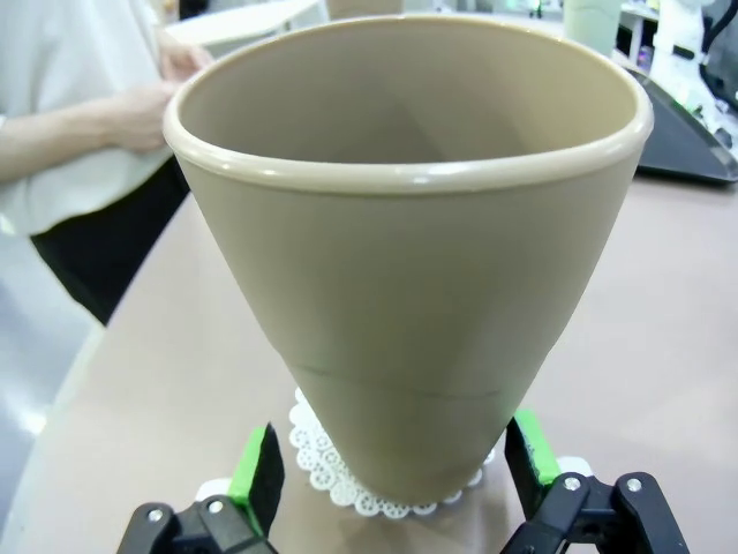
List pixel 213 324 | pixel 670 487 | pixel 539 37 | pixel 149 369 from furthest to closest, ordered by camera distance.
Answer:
pixel 213 324, pixel 149 369, pixel 670 487, pixel 539 37

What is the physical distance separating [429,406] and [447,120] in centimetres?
7.2

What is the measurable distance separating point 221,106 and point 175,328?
19.0cm

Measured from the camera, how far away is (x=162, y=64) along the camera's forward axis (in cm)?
49.6

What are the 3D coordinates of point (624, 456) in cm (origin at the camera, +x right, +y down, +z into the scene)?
(11.9, 8.0, 15.9)

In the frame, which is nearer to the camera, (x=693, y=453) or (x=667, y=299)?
(x=693, y=453)

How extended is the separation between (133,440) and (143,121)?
0.37m

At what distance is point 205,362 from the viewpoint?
8.52 inches

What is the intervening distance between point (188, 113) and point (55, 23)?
0.48 metres

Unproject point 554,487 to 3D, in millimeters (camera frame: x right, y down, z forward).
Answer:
(45, 49, 86)

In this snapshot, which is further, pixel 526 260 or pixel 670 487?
pixel 670 487

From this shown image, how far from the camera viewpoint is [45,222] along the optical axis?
0.41 m

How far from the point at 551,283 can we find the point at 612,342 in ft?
0.60

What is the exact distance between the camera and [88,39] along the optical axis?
35.6cm

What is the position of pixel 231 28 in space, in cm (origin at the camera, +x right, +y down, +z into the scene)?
(-40.4, -75.6, 103.8)

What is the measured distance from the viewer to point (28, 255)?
1.77 meters

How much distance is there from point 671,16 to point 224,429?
1035mm

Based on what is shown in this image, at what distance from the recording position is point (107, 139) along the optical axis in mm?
400

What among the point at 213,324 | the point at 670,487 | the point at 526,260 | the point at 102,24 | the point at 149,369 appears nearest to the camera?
the point at 526,260

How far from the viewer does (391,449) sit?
0.10 metres

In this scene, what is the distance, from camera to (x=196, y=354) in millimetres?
221

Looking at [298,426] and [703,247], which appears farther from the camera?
[703,247]

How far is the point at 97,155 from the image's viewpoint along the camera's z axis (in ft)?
1.37
